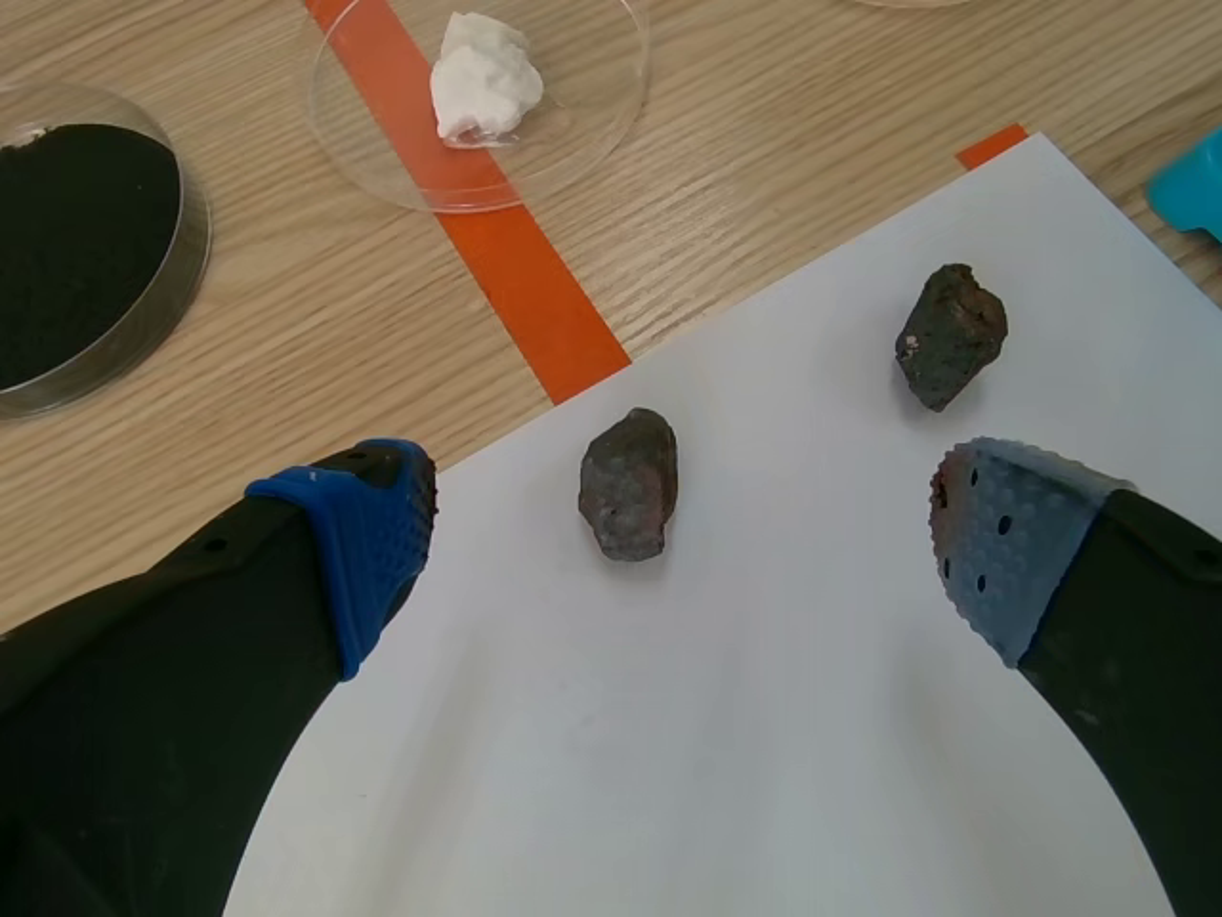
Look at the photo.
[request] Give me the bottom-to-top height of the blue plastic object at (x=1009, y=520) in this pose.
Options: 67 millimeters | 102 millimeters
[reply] 67 millimeters
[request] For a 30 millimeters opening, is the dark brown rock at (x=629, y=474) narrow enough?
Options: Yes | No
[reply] Yes
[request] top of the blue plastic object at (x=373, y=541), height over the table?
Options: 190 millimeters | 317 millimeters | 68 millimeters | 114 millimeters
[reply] 68 millimeters
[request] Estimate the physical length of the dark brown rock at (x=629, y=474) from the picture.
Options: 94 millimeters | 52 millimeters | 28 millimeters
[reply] 28 millimeters
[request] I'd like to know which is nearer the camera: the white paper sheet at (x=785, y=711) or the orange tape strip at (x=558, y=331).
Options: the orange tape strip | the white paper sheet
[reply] the white paper sheet
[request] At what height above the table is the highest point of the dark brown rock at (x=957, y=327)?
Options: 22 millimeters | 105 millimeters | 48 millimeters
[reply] 22 millimeters
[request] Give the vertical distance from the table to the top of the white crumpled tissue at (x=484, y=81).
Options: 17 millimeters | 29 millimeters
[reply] 17 millimeters
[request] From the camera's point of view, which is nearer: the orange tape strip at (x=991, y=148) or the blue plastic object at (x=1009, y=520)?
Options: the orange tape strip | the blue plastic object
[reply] the blue plastic object
